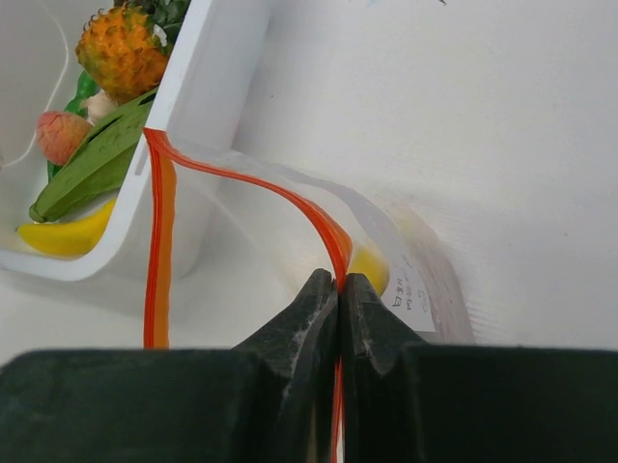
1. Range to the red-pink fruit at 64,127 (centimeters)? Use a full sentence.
The distance from the camera to the red-pink fruit at 64,127 is 48.2 cm.
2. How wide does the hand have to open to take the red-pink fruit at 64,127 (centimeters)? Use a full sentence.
In reality, the red-pink fruit at 64,127 is 5.7 cm wide.
